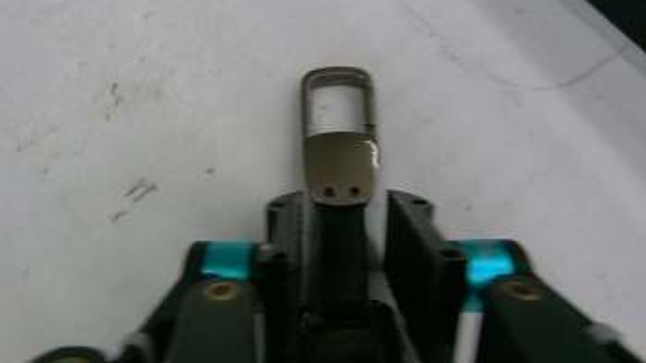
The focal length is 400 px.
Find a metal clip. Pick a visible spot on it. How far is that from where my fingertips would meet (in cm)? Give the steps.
Where the fingertips would meet: pixel (335, 234), depth ≈ 11.2 cm
Metal clip: pixel (339, 152), depth ≈ 9.4 cm
Forward = object depth - fingertip depth = 9.4 - 11.2 = -1.8 cm
Right of the fingertips ≈ 0.0 cm
Down from the fingertips ≈ -2.0 cm
Distance = √(forward² + right² + down²) = √((-1.8)² + 0.0² + (-2.0)²) = 2.7 cm
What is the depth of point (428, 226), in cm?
7.8
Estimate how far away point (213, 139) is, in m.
0.120
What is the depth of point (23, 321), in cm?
11.1
